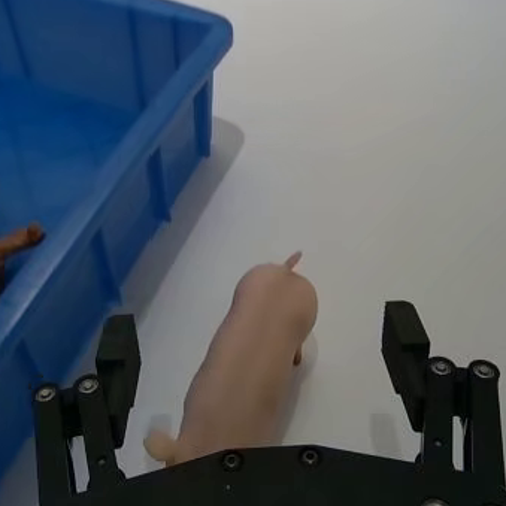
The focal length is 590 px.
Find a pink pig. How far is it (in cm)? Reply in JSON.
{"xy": [238, 391], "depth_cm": 17.6}
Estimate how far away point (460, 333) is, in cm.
24.4
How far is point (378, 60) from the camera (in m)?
0.372
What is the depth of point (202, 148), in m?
0.300
